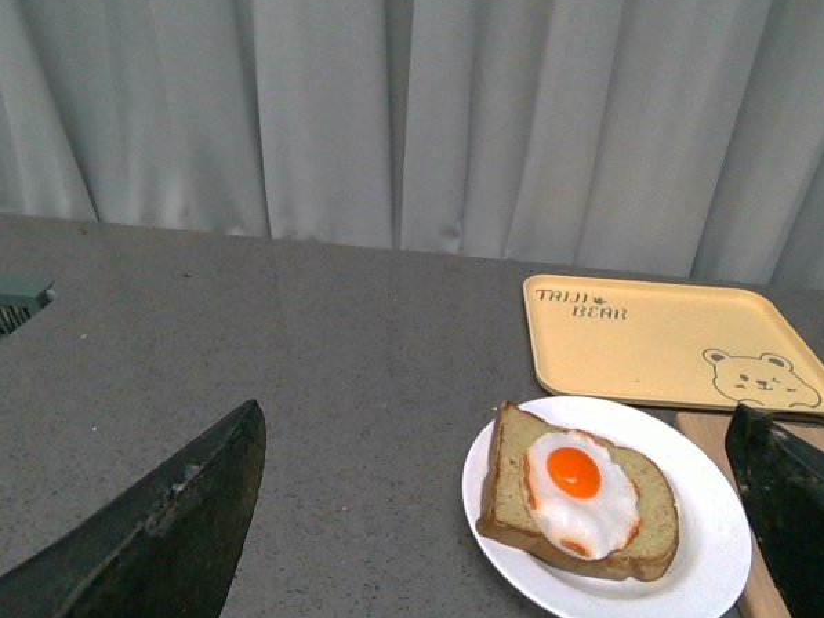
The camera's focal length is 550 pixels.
* **planar gripper move to the plate at (704,581) (metres; count right and down as positive):** [+0.160, +0.255]
* **remaining TCP advance to the plate at (704,581) (metres):** 0.141
